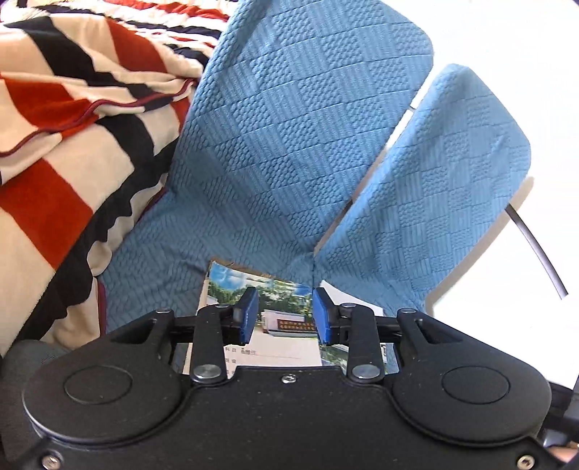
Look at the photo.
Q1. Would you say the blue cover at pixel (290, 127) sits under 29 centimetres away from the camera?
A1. no

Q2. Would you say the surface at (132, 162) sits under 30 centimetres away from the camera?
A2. no

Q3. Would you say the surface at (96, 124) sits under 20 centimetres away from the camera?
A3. no

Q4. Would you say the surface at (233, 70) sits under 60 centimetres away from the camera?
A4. yes

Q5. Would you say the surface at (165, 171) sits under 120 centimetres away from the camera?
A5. yes

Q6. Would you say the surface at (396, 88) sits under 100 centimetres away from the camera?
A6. yes

